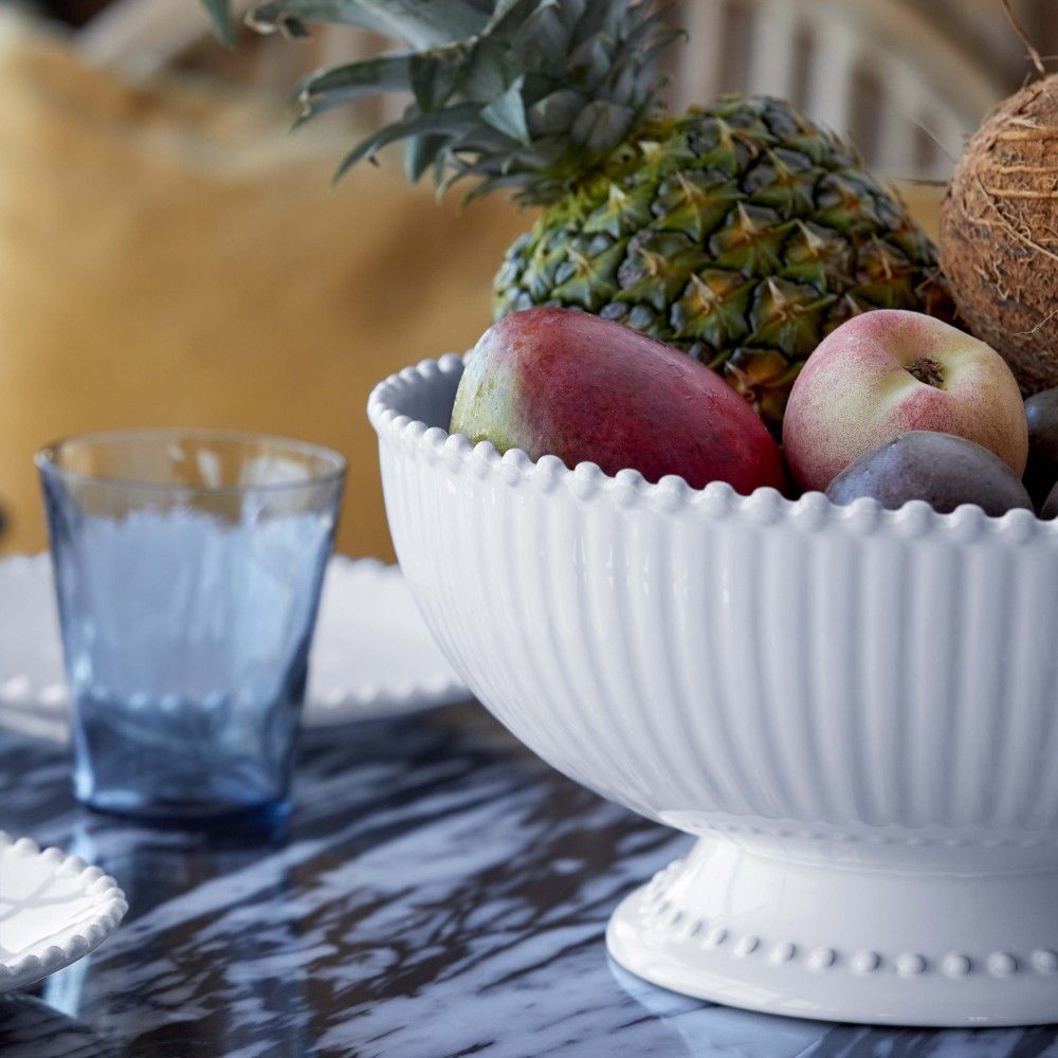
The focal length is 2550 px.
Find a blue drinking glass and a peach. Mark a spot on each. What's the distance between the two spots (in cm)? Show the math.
Blue drinking glass: pixel (186, 614), depth ≈ 81.6 cm
Peach: pixel (899, 394), depth ≈ 68.2 cm
Difference in the image plane ≈ 21.8 cm
Depth difference = 81.6 - 68.2 = 13.4 cm
Total distance = √(difference in the image plane² + depth difference²) = √(21.8² + 13.4²) = 25.6 cm
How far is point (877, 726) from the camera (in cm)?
62.1
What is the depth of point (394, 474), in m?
0.690
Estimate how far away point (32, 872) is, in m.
0.701
